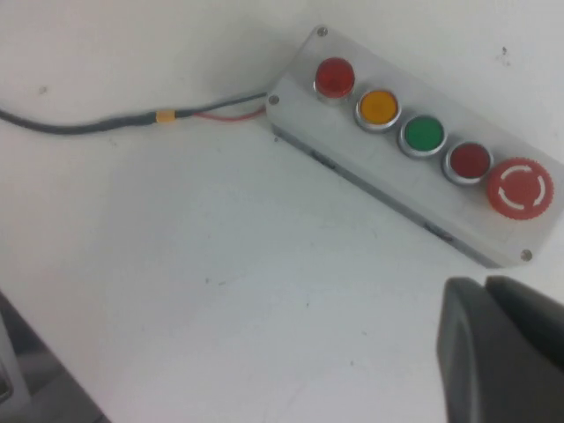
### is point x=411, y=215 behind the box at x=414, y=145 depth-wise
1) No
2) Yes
2

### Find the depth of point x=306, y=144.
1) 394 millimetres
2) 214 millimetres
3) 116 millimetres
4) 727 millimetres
1

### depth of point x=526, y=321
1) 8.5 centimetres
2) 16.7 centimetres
1

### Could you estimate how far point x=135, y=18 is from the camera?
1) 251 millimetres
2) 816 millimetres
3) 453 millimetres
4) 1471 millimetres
3

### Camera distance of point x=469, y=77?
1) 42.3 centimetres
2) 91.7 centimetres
1

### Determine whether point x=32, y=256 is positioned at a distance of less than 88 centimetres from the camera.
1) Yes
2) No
1

